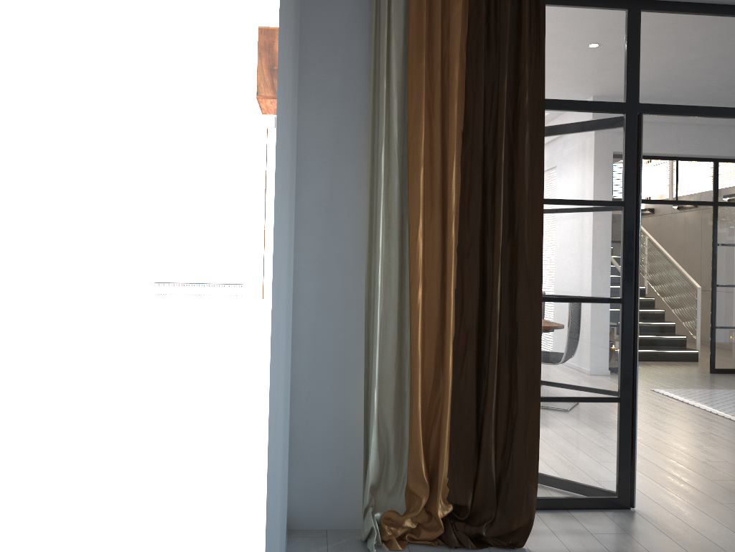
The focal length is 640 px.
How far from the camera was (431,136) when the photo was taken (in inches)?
118

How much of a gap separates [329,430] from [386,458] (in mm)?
299

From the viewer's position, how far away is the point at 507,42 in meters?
2.97

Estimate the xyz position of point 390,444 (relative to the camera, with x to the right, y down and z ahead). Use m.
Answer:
(0.11, 0.86, 2.97)

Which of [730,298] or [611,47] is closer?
[611,47]

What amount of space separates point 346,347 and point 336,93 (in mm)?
1213

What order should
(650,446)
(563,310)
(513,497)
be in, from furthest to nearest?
(650,446) > (563,310) > (513,497)

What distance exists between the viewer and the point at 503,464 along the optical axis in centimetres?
293

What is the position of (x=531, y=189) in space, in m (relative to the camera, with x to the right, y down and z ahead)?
(0.76, -0.32, 2.95)

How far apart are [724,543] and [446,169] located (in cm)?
218

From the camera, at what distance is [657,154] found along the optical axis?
25.8 feet

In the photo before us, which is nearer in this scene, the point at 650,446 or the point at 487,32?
the point at 487,32

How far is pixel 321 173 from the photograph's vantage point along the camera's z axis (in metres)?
3.03

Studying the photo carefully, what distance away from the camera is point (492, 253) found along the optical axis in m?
3.02

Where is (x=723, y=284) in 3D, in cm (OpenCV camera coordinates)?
(448, 31, 802)

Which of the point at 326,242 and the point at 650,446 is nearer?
the point at 326,242

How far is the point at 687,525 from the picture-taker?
3.17m

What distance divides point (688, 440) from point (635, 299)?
6.82 feet

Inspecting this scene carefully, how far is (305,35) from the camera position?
3.03 meters

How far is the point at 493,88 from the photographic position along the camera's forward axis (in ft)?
9.93

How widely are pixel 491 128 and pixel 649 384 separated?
525cm

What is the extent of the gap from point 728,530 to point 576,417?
2.83ft

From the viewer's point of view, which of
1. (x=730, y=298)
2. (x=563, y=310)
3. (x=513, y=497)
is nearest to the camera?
(x=513, y=497)
